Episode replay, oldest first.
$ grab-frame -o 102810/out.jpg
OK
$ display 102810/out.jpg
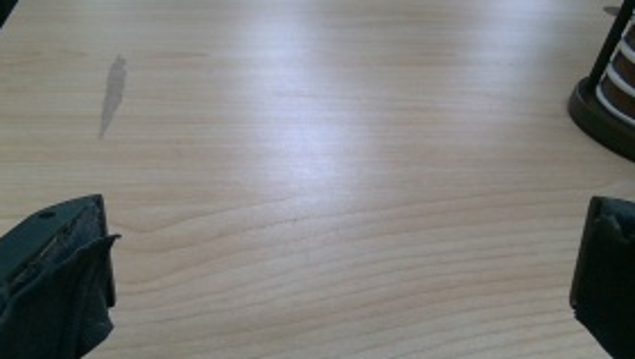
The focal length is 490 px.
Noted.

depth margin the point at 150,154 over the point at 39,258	15.2 cm
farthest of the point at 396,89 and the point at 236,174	the point at 396,89
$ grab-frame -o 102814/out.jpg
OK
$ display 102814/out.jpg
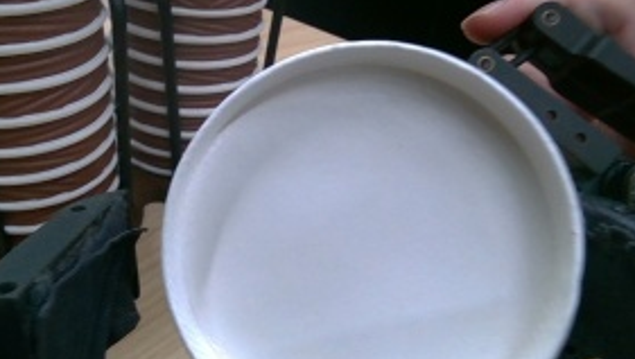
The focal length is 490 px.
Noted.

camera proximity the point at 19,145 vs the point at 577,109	the point at 577,109
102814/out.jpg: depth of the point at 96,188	23.1 cm
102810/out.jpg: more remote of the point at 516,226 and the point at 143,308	the point at 516,226
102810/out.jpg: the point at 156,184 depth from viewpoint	20.4 cm
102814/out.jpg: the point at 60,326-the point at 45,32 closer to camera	the point at 60,326
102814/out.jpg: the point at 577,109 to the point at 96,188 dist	20.2 cm
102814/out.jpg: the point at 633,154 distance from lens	15.1 cm
